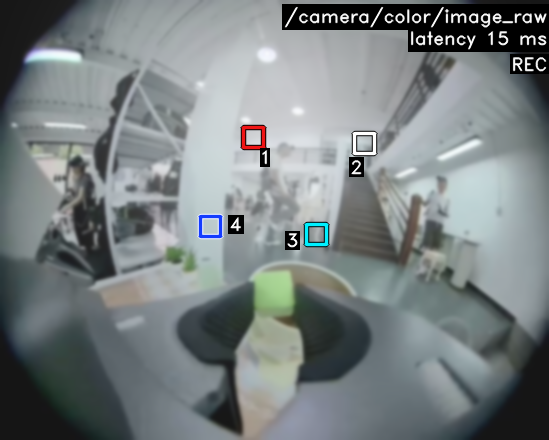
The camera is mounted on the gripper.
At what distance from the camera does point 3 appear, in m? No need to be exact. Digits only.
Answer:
2.6
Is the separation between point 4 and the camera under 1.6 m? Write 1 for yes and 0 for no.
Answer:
1
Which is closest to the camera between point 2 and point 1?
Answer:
point 2
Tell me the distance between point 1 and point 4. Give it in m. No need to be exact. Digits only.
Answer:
6.6
